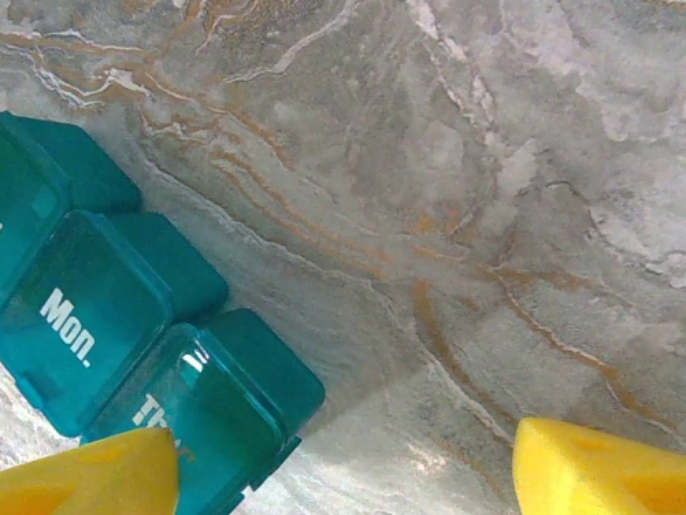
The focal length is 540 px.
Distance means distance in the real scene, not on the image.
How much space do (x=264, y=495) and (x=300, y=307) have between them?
43 millimetres

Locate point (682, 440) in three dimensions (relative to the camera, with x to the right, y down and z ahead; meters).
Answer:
(0.056, 0.030, 0.089)

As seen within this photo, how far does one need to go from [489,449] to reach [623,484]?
32 mm

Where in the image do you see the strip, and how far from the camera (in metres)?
(106, 328), 0.096 metres

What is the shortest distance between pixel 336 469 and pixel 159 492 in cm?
3.8

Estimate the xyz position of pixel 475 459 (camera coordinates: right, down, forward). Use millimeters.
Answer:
(25, 38, 101)

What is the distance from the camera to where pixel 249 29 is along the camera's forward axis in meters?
0.105

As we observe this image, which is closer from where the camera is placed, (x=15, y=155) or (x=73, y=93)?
(x=15, y=155)

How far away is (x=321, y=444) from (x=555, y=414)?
46 mm

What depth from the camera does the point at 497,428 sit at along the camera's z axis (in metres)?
0.099

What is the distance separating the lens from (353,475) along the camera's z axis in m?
0.110

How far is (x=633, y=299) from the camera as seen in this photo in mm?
89

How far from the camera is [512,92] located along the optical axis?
0.091m

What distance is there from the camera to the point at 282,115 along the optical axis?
0.345ft

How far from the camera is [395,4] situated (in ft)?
0.314

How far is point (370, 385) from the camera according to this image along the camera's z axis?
0.106 meters

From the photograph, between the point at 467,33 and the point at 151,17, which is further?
the point at 151,17
